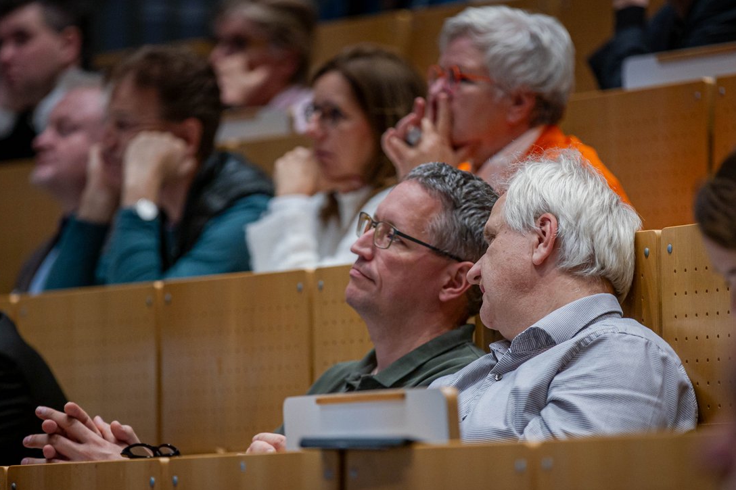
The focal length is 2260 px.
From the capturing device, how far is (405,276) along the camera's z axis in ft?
15.2

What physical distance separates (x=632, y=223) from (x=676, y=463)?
154 centimetres

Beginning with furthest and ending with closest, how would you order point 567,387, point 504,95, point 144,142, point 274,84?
point 274,84 → point 144,142 → point 504,95 → point 567,387

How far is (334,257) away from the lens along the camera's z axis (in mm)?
5941

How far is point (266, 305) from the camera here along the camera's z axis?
216 inches

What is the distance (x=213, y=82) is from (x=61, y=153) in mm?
875

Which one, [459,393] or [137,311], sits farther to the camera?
[137,311]

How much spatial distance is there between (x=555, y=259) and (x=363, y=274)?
76 centimetres

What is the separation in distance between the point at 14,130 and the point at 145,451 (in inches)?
204

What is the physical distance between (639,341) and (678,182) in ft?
5.99

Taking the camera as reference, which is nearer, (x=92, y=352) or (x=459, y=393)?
(x=459, y=393)

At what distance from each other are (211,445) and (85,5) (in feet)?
15.8

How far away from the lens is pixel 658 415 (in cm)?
352

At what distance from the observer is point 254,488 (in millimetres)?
3460

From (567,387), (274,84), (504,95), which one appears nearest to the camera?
(567,387)

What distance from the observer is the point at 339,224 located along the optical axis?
6.10 metres

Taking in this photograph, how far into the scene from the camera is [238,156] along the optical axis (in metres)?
7.03

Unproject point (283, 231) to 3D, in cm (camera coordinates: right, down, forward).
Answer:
(-22, -4, 599)

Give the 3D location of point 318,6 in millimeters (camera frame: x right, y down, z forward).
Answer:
(-231, -1108, 10465)

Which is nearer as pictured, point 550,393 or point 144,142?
point 550,393

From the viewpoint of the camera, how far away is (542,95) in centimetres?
562

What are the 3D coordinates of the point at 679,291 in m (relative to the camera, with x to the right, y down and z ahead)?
(0.57, 0.08, 4.10)

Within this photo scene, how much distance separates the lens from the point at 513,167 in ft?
15.1
